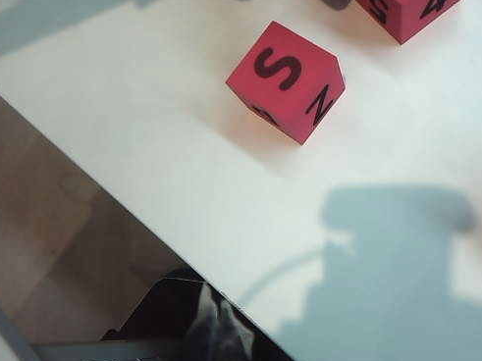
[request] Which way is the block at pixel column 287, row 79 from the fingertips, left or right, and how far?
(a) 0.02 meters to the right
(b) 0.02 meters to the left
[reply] (a)
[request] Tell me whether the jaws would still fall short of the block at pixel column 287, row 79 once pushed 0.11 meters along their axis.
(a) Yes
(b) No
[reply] (a)
